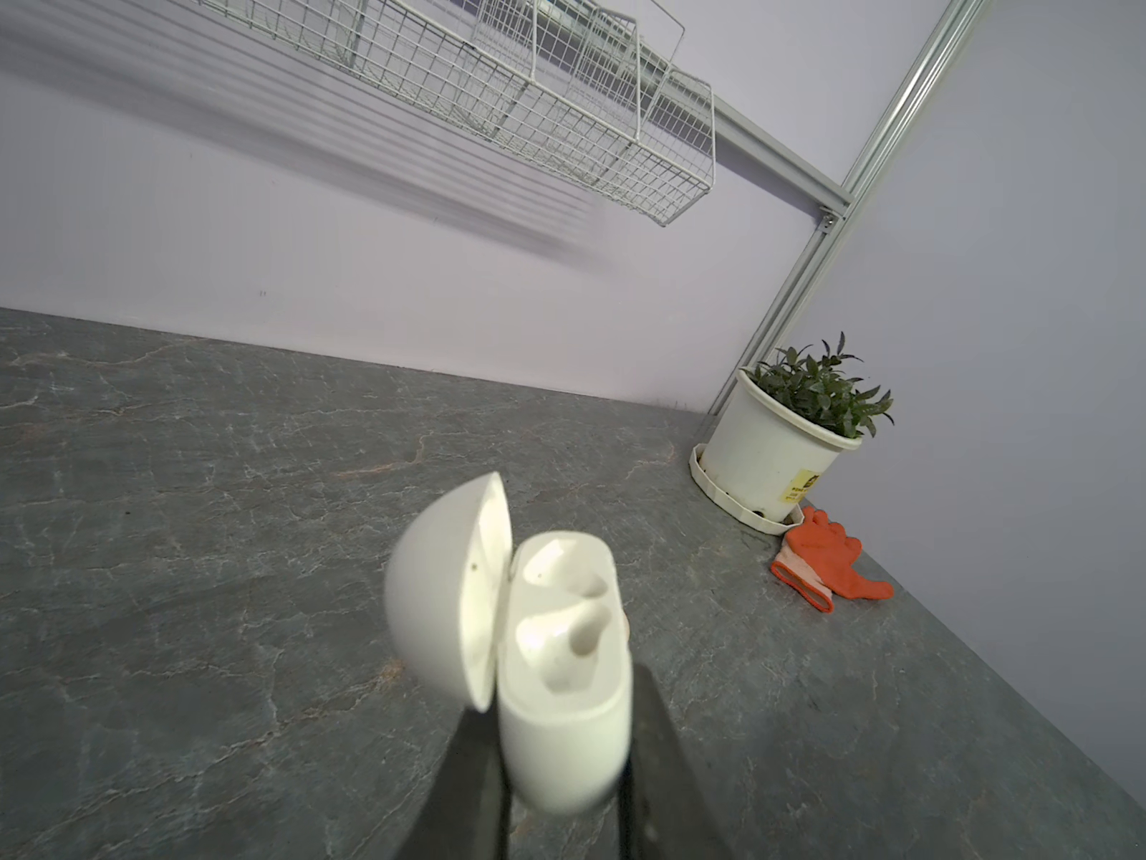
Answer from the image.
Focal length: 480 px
The potted plant is the target. Which way does the white charging case at (503, 619) have to move in the image to reach it, right or left?
right
Which way must the orange glove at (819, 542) move to reach the white charging case at (503, 619), left or right?
left
With respect to the white charging case at (503, 619), where is the orange glove in depth from the camera: closer or farther?
farther
